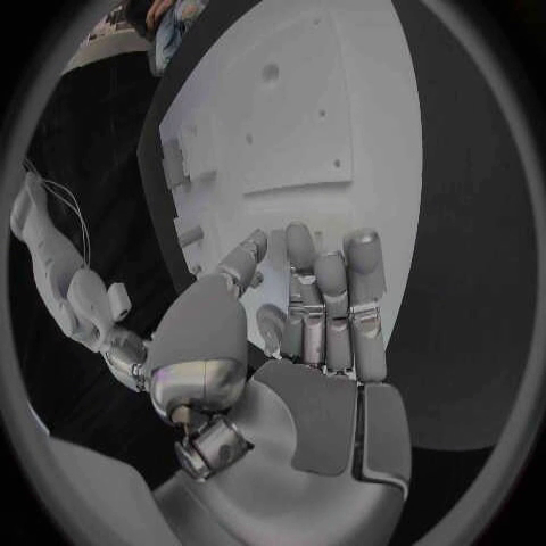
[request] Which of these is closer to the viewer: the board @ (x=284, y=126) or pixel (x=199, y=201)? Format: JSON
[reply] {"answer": "board @ (x=284, y=126)"}
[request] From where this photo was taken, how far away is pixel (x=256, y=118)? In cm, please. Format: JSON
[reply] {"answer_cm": 11.2}
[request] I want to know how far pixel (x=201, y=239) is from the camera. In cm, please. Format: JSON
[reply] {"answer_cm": 21.8}
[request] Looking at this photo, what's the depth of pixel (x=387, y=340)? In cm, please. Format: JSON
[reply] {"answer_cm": 13.8}
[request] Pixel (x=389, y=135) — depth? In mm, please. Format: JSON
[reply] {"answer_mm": 74}
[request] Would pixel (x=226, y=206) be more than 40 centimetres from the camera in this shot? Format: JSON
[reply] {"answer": false}
